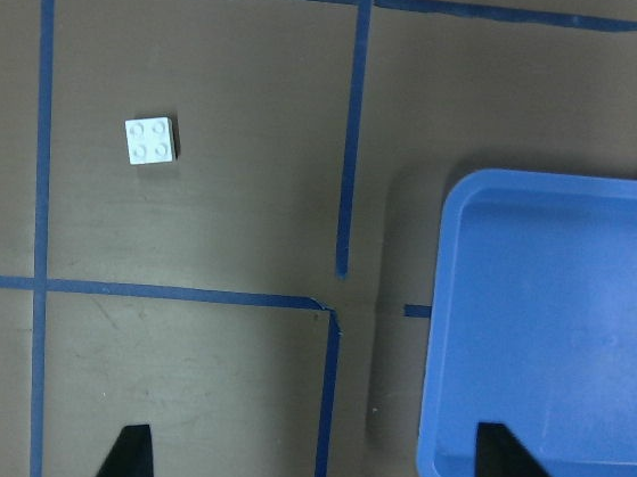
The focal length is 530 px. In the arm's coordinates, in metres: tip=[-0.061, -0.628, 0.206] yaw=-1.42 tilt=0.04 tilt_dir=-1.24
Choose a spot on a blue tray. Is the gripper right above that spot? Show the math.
Blue tray: at (531, 352)
Going straight down, the gripper lands at: (279, 275)
Error right in the image ≈ 0.211 m
Error up in the image ≈ -0.071 m
Image right, in the arm's axes = (cos(yaw), sin(yaw)) = (cos(-1.42), sin(-1.42)) = (0.150, -0.989)
Image up, in the arm's axes = (-sin(yaw), cos(yaw)) = (0.989, 0.150)
Move = error right * image right + error up * image up = 0.211 * (0.150, -0.989) + (-0.071) * (0.989, 0.150) = (-0.039, -0.219) m
Goal = tip + move = (-0.061, -0.628) + (-0.039, -0.219) = (-0.100, -0.847) m
Length of the move = sqrt((-0.039)^2 + (-0.219)^2) = 0.222 m
Lined up (within 0.02 m)? 0.222 >= 0.02, so no
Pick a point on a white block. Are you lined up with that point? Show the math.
White block: at (149, 136)
Going straight down, the gripper lands at: (279, 275)
Error right in the image ≈ -0.097 m
Error up in the image ≈ 0.114 m
Image right, in the arm's axes = (cos(yaw), sin(yaw)) = (cos(-1.42), sin(-1.42)) = (0.150, -0.989)
Image up, in the arm's axes = (-sin(yaw), cos(yaw)) = (0.989, 0.150)
Move = error right * image right + error up * image up = -0.097 * (0.150, -0.989) + 0.114 * (0.989, 0.150) = (0.098, 0.113) m
Goal = tip + move = (-0.061, -0.628) + (0.098, 0.113) = (0.037, -0.515) m
Length of the move = sqrt(0.098^2 + 0.113^2) = 0.150 m
Lined up (within 0.02 m)? 0.150 >= 0.02, so no
